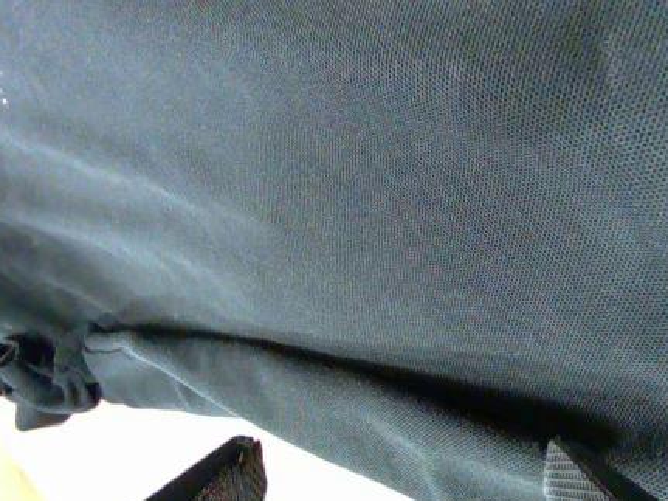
Right or left: which way to slide the gripper toward the dark fabric at (549, 202)?
right
What's the approach distance from the fingertips to the dark fabric at (549, 202)?
3.2 centimeters
Estimate the vertical offset, in the gripper's frame, from the end-effector axis to the dark fabric at (549, 202).
up: 4.1 centimeters
